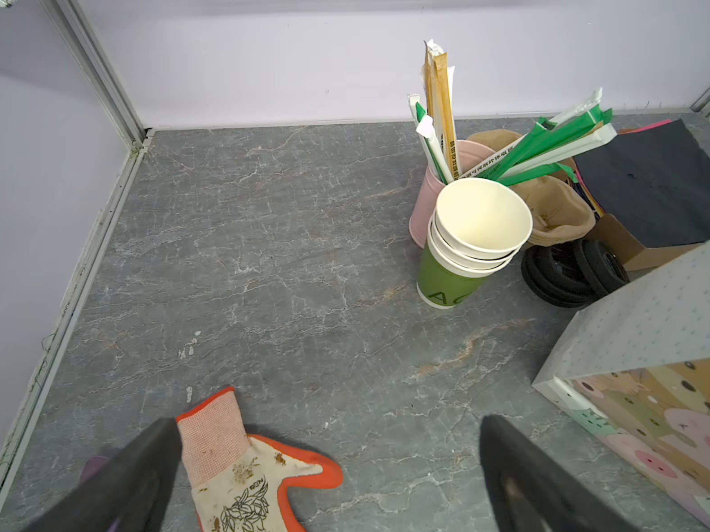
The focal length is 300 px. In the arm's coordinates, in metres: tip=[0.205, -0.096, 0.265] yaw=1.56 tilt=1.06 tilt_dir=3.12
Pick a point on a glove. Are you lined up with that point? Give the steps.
Glove: at (243, 469)
Where the gripper would land if lowered vertically: (318, 467)
Gap right in the image ~ -0.073 m
Gap up in the image ~ -0.002 m
Image right, in the arm's axes = (cos(yaw), sin(yaw)) = (cos(1.56), sin(1.56)) = (0.011, 1.000)
Image up, in the arm's axes = (-sin(yaw), cos(yaw)) = (-1.000, 0.011)
Move = gap right * image right + gap up * image up = -0.073 * (0.011, 1.000) + (-0.002) * (-1.000, 0.011) = (0.001, -0.073) m
Goal = tip + move = (0.205, -0.096) + (0.001, -0.073) = (0.206, -0.169) m
Distance to move = sqrt(0.001**2 + (-0.073)**2) = 0.073 m
Lined up (within 0.02 m)? 0.073 >= 0.02, so no
